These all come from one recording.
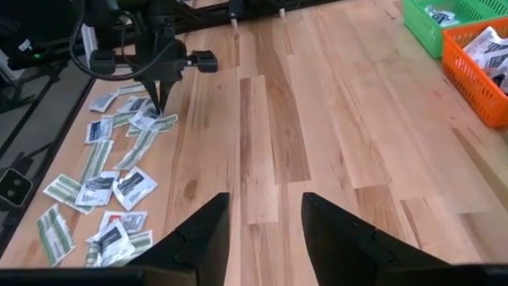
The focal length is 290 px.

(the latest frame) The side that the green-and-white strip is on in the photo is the left.
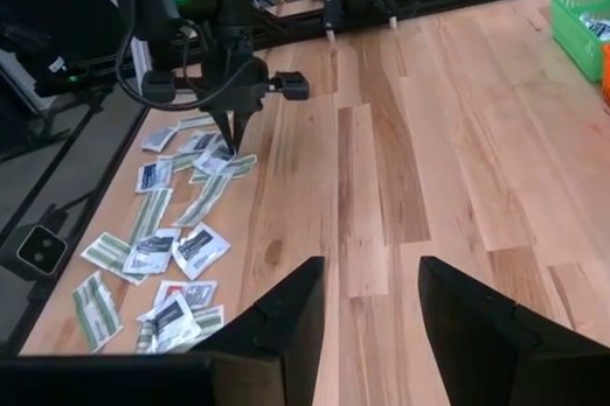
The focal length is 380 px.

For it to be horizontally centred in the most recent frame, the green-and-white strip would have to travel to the right.
